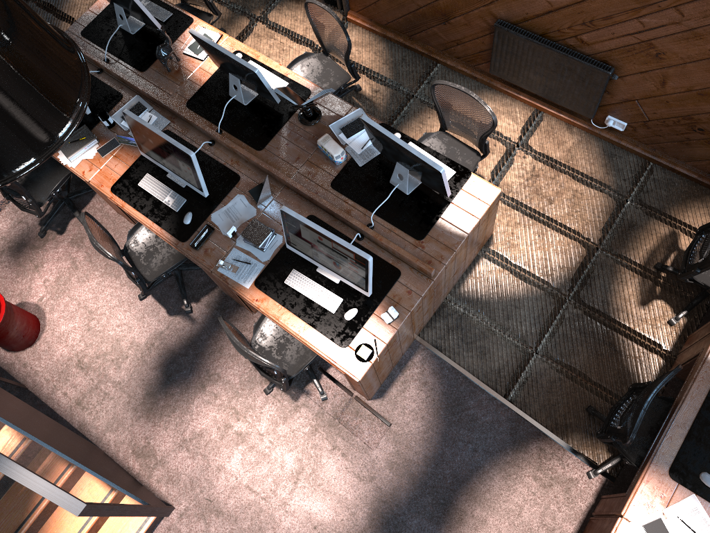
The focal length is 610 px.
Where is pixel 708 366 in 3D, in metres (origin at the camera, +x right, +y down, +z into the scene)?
(2.21, 0.62, 3.85)

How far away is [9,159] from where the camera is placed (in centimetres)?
120

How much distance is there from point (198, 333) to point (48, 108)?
4070 mm

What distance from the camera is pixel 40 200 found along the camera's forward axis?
17.2 feet

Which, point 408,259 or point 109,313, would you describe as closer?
point 408,259

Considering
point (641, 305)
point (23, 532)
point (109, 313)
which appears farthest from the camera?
point (109, 313)

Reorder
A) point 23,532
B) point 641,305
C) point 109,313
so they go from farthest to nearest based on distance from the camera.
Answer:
1. point 109,313
2. point 641,305
3. point 23,532

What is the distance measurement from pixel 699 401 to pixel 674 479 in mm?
506

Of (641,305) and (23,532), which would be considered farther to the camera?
(641,305)

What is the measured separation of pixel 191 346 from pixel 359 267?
1914 mm

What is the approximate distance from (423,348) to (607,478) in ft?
5.21

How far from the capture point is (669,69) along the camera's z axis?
4.42 metres

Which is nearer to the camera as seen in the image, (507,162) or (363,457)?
(363,457)

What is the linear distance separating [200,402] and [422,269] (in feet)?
6.91

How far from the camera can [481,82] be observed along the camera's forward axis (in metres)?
5.72

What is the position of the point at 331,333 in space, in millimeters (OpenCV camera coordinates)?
(-159, 458, 4210)

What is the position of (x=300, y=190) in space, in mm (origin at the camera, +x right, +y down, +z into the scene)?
(-404, -564, 4569)

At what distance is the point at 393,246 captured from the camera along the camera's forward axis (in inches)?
170

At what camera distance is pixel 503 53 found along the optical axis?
204 inches

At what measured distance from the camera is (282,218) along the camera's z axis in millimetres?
4076

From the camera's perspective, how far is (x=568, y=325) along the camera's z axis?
4792 millimetres

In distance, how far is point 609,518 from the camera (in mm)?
3774

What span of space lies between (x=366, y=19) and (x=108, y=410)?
431cm
